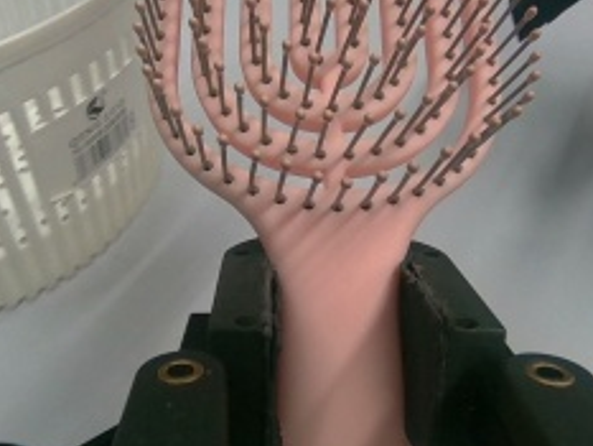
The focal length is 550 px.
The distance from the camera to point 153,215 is 0.242 m.
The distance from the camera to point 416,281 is 0.086 m.
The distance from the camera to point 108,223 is 0.213 m.
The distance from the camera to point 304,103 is 0.090 m.
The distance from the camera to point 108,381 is 0.189 m.
